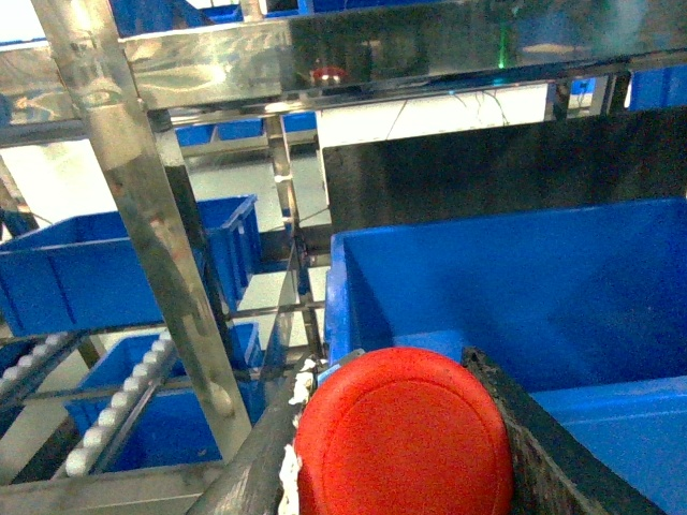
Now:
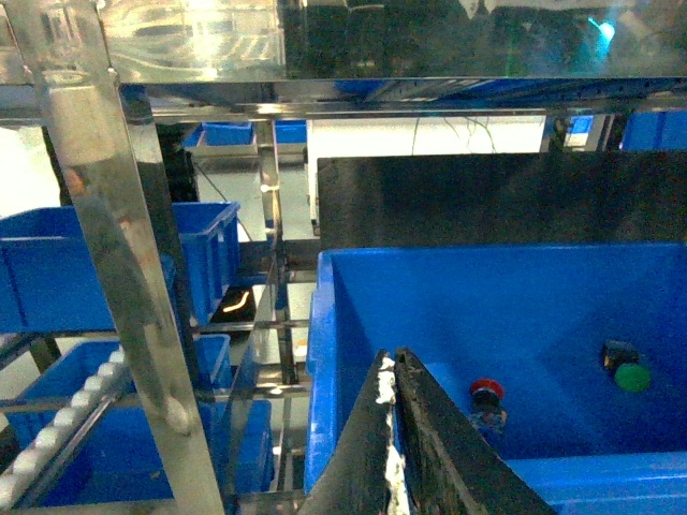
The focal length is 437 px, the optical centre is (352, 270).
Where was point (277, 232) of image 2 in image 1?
[294, 220]
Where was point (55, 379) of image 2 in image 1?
[105, 369]
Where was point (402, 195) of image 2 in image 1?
[404, 175]
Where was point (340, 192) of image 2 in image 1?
[347, 178]
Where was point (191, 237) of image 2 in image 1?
[214, 231]
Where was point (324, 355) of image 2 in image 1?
[340, 325]
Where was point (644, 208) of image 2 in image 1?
[641, 167]
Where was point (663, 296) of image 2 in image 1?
[666, 250]
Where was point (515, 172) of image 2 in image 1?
[512, 144]
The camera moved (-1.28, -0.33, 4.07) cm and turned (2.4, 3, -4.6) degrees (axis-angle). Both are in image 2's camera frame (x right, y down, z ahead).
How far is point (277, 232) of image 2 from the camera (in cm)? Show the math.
Same point in image 1: (294, 220)
Lens distortion: small
Without the rotation = (294, 220) rotated by (-2.4, -3, 4.6) degrees = (274, 233)
Disparity in x = 274 - 277 = -3 px, too small to triangulate
Depth ≈ 97.9 cm
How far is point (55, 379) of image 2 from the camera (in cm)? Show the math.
Same point in image 1: (105, 369)
Lens distortion: small
Without the rotation = (105, 369) rotated by (-2.4, -3, 4.6) degrees = (63, 370)
Disparity in y = 370 - 379 = -9 px, too small to triangulate
Depth ≈ 91.7 cm
